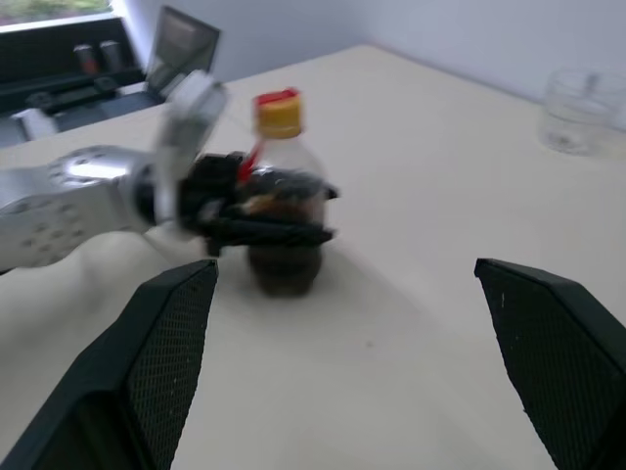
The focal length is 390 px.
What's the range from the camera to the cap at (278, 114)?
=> About 25.7 cm.
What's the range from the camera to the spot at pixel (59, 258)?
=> About 28.4 cm.
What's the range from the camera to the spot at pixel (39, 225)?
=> About 25.9 cm.
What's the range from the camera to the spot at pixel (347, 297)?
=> About 32.8 cm.
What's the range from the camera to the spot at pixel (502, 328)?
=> About 9.0 cm.
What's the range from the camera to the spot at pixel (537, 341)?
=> About 7.6 cm.
